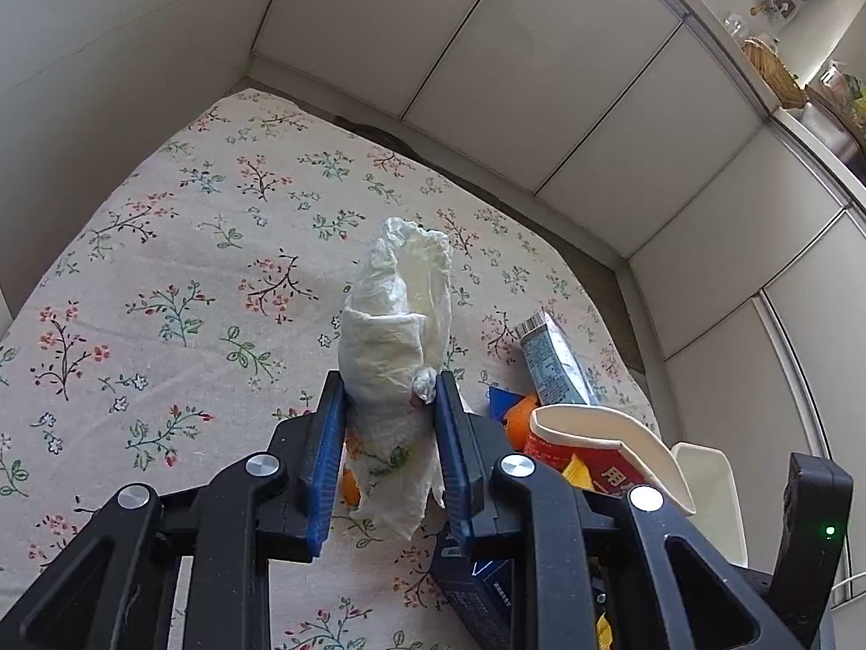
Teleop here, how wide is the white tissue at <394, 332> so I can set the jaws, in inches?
1.0

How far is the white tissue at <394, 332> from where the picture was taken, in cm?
10.6

